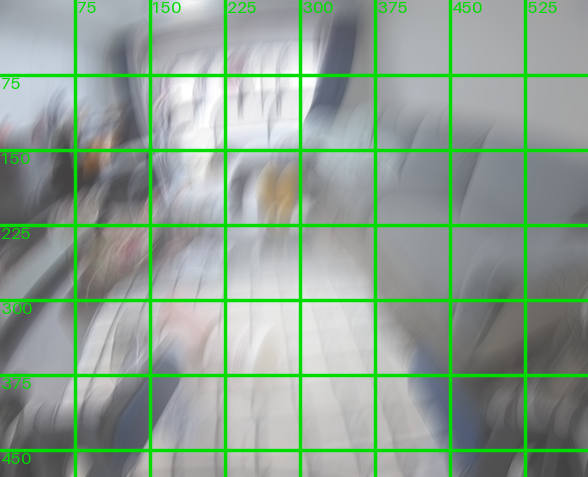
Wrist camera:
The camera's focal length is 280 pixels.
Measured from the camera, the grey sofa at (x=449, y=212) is 1221 mm away.
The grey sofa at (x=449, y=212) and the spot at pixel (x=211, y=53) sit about 4030 mm from each other.
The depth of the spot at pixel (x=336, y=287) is 552 mm.
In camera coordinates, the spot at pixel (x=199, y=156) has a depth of 4555 mm.
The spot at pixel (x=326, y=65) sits 2940 mm from the camera.
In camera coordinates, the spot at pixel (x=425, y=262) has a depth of 831 mm.
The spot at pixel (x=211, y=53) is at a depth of 3401 mm.
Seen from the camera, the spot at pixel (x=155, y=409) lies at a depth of 73 mm.
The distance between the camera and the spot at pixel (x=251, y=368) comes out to 319 mm.
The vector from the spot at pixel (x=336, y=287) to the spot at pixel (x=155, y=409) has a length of 499 mm.
